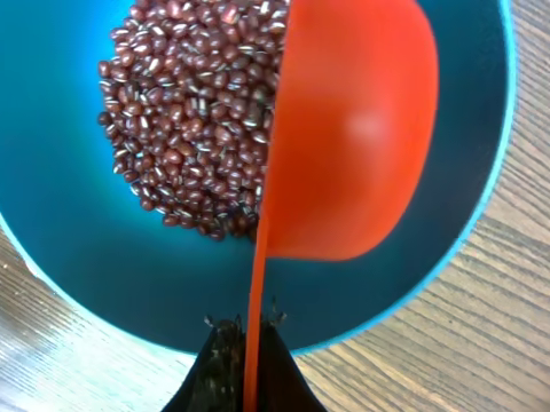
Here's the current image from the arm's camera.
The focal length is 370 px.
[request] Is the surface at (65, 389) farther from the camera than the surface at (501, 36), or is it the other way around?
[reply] surface at (65, 389)
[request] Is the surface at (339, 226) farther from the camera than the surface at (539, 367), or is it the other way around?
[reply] surface at (539, 367)
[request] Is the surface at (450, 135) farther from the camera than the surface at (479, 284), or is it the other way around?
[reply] surface at (479, 284)
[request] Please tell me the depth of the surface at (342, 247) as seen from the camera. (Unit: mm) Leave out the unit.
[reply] 150
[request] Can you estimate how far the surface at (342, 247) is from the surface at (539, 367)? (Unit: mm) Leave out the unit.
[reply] 183
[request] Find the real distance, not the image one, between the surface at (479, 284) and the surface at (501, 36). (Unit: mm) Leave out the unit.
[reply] 166
